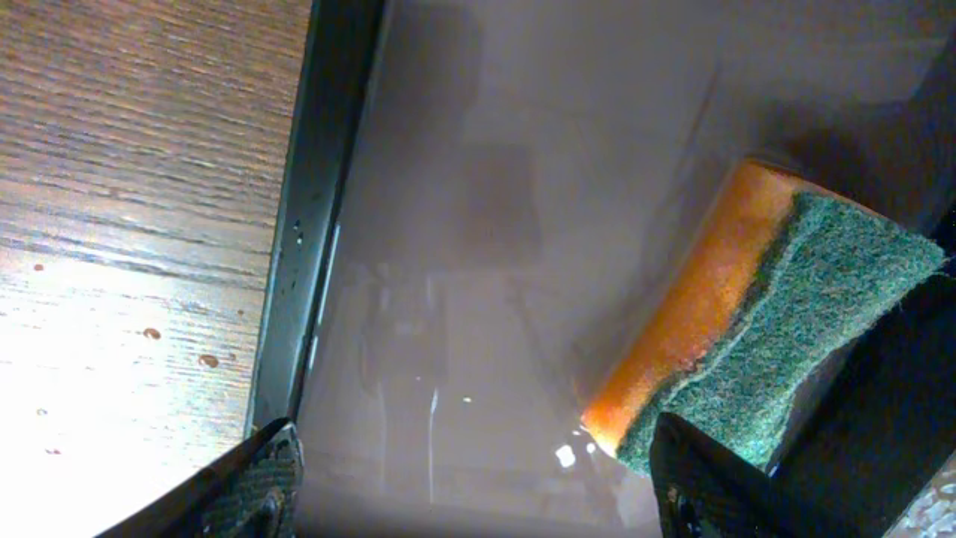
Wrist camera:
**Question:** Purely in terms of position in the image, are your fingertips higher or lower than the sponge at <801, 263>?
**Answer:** lower

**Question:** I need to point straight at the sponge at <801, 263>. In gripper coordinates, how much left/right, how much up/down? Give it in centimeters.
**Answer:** right: 8.1 centimeters, up: 2.1 centimeters

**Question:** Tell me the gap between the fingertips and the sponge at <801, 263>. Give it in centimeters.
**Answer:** about 9.2 centimeters

